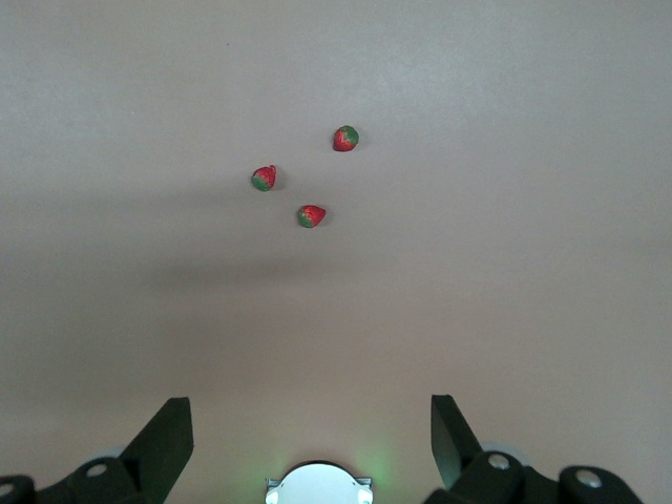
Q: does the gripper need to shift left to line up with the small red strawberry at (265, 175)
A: Yes.
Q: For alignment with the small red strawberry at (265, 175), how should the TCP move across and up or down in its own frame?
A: Left: 8.4 cm, up: 11.9 cm.
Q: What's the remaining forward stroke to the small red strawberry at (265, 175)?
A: 39.8 cm.
